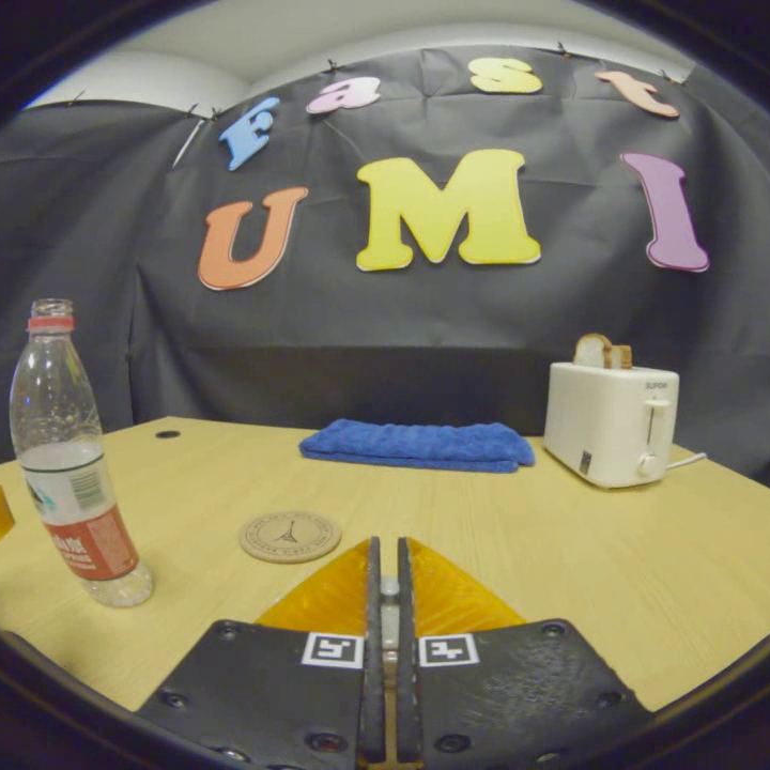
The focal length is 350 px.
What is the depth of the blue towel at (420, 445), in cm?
56.5
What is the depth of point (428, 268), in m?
0.63
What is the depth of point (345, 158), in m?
0.63
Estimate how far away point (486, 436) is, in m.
0.61
